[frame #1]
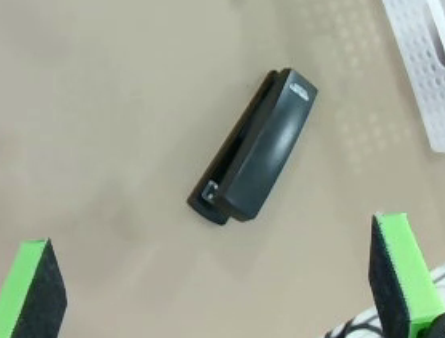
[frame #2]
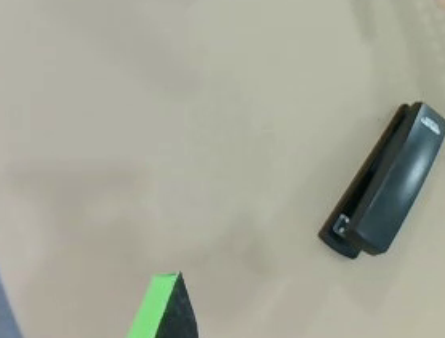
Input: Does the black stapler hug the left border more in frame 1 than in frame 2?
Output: yes
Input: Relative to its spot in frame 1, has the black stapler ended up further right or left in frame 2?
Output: right
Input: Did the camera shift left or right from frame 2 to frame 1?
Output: right
